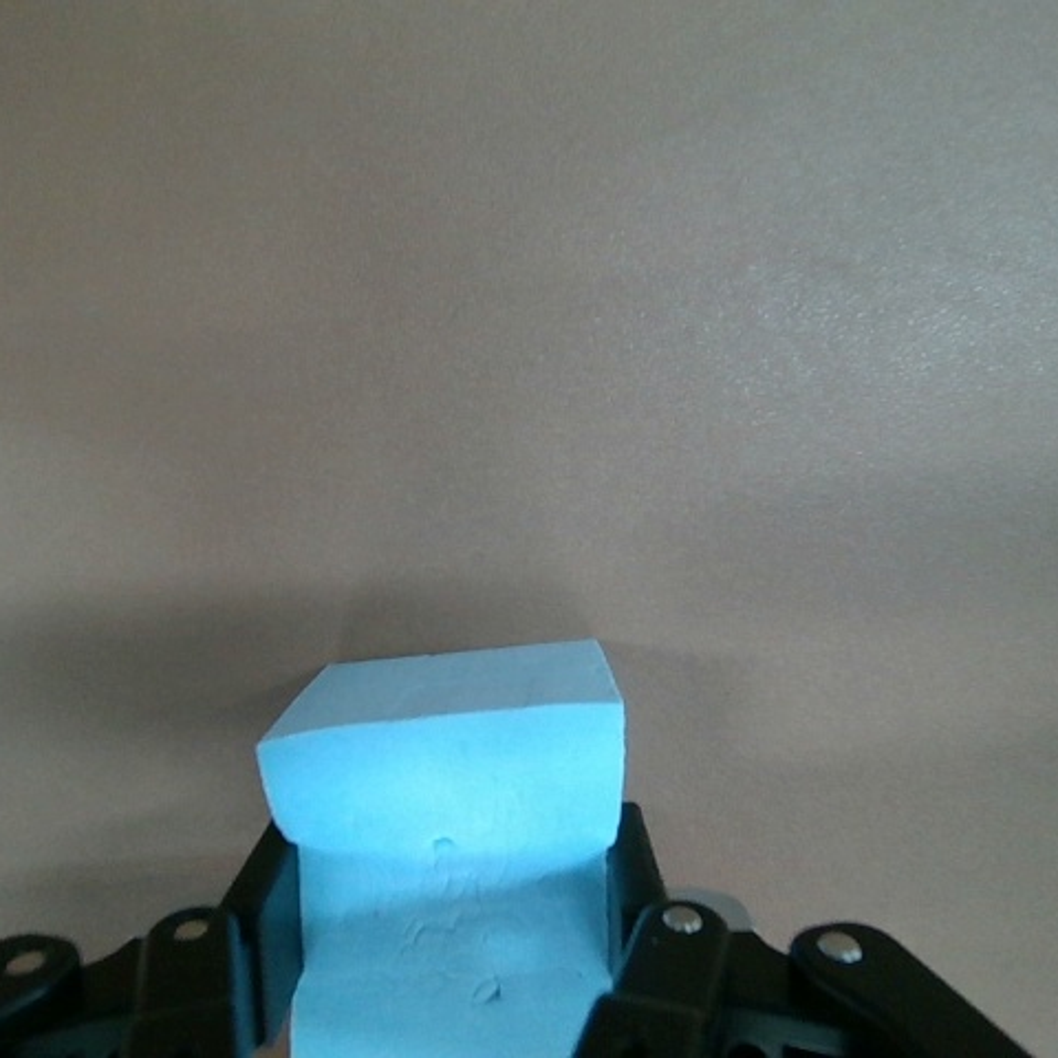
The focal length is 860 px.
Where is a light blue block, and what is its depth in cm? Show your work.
Pixel: (444, 787)
Opposite edges: (300, 849), (605, 849)
Size in the image = 605 - 300 = 305 px
Physical size ≈ 4.9 cm
Depth = focal length * physical size / size in the image = 860 * 4.9 / 305 = 13.8 cm
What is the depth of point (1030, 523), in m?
0.188
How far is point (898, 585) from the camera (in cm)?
19.0
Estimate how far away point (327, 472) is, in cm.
19.4
